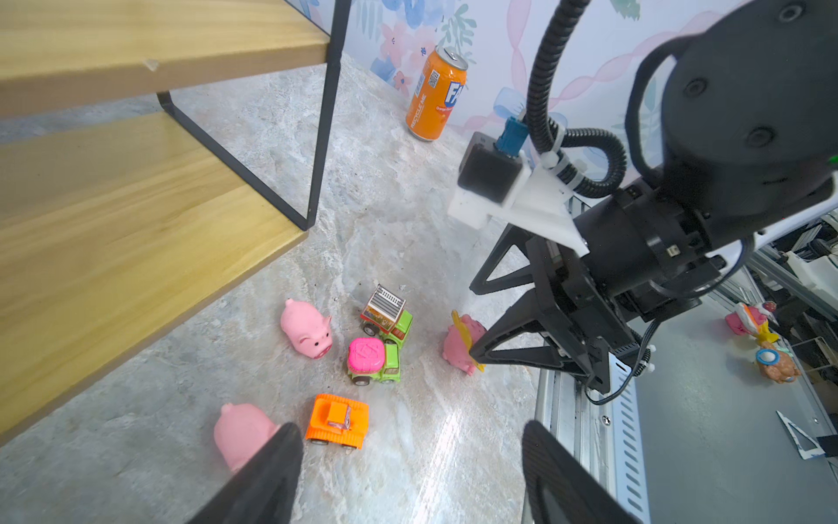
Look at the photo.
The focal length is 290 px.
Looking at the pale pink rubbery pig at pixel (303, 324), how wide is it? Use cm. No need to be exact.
roughly 5 cm
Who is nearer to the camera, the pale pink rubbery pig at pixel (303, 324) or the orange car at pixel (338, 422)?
the orange car
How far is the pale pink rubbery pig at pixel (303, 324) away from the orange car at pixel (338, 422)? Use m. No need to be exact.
roughly 0.08 m
